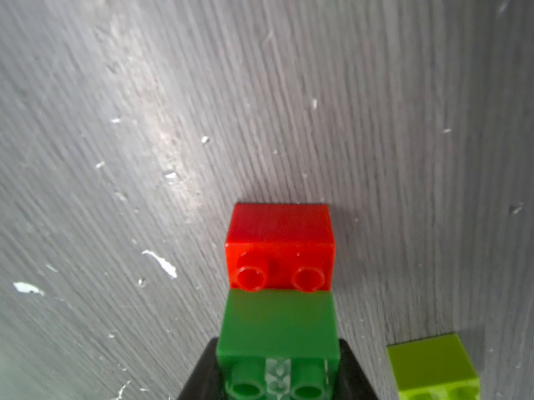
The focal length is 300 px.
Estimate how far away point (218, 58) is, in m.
0.078
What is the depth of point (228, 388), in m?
0.082
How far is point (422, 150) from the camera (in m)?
0.089
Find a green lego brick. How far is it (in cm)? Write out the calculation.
Position in the image: (279, 344)
Edges: (217, 355), (339, 360)
Size in the image = √((339 - 217)² + (360 - 355)²) = 122 px
Physical size ≈ 3.2 cm
Distance from the camera = focal length · physical size / size in the image = 300 · 3.2 / 122 = 7.9 cm
